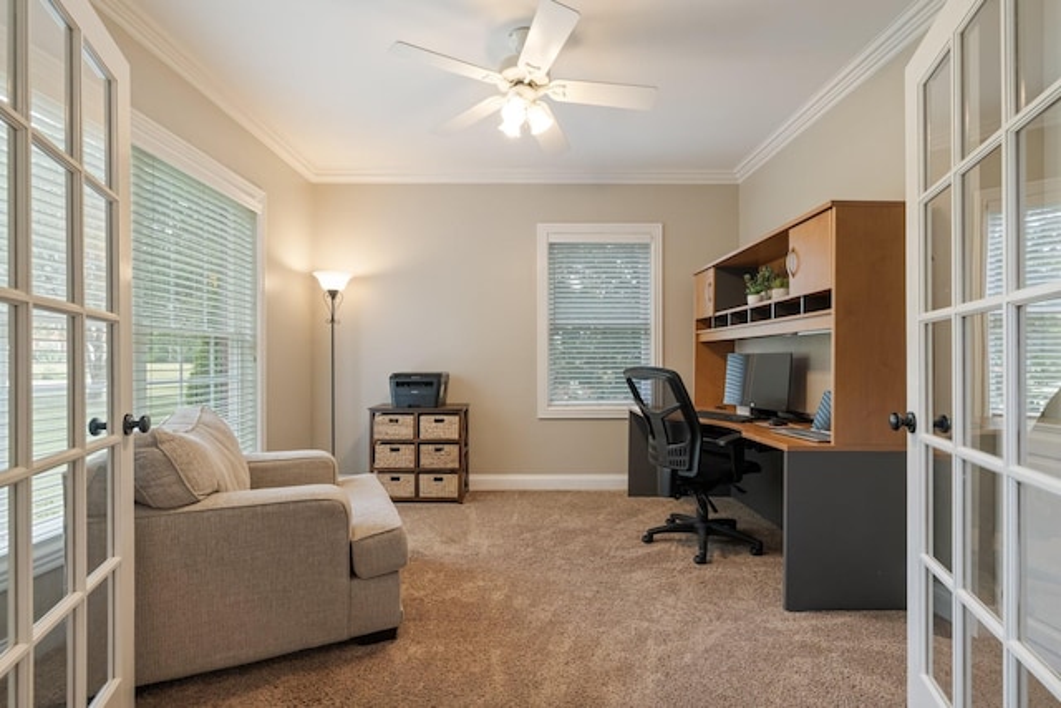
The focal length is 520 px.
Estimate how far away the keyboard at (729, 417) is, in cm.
318.2
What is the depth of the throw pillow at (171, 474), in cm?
166.7
